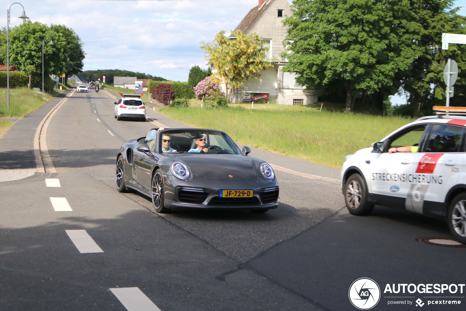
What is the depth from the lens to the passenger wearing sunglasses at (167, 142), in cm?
809.4
